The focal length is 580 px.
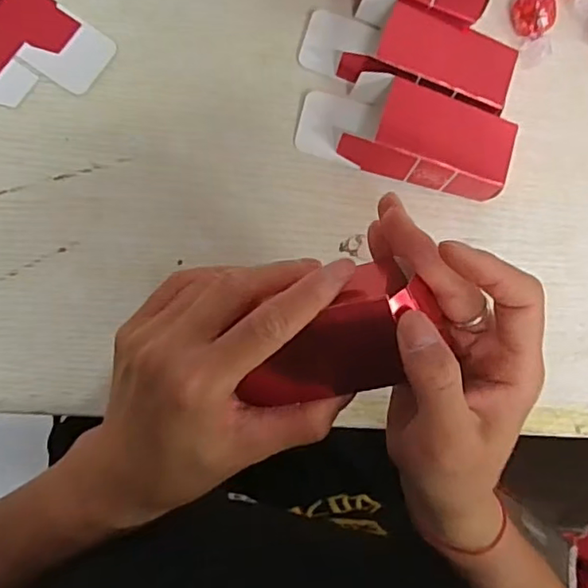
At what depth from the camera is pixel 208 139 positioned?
1.237ft

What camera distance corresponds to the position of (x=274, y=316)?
24.2 centimetres

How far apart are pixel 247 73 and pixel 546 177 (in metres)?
0.23

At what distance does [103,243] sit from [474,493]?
260 millimetres

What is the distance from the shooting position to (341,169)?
0.39 meters

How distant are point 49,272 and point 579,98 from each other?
388 millimetres

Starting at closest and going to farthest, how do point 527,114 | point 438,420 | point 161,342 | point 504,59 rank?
point 438,420, point 161,342, point 504,59, point 527,114

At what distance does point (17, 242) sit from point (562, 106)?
15.27 inches

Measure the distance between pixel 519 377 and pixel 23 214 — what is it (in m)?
0.31

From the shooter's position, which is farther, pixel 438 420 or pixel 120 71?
pixel 120 71

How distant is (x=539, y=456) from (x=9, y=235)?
2.364 ft

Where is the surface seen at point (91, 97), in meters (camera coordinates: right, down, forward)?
(-0.133, -0.131, 0.371)

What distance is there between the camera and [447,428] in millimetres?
231

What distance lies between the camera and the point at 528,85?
401mm

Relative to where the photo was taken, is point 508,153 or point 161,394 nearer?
point 161,394

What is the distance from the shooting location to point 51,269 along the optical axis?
0.37 metres

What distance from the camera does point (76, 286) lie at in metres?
0.37

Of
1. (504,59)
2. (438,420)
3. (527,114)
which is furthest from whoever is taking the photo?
(527,114)

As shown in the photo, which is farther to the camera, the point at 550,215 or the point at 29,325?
the point at 550,215

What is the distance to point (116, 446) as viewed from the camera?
27.0 centimetres

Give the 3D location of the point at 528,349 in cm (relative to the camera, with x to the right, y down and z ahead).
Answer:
(9.7, 2.2, 23.8)

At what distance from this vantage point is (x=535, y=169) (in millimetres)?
404

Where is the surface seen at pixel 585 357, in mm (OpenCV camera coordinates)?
(209, 43, 415)
